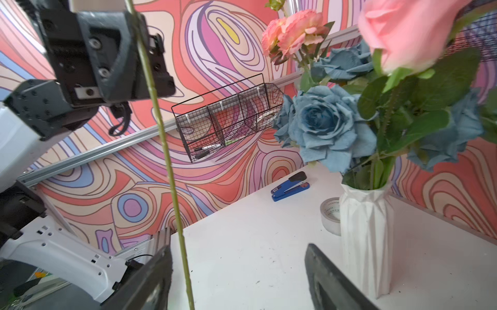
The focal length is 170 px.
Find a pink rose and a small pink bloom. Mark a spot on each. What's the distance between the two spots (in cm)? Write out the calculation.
Pink rose: at (302, 29), depth: about 27.0 cm
Small pink bloom: at (271, 32), depth: about 31.4 cm
Offset in the image plane: about 4.7 cm
Depth offset = 31.4 - 27.0 = 4.4 cm
Distance = sqrt(offset in the image plane^2 + depth offset^2) = sqrt(4.7^2 + 4.4^2) = 6.4 cm
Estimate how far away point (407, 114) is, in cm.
17.8
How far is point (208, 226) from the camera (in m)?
0.663
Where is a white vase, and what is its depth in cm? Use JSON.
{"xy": [366, 211], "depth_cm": 27.3}
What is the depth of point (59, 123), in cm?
23.0
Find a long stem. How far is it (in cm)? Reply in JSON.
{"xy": [142, 51], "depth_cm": 12.8}
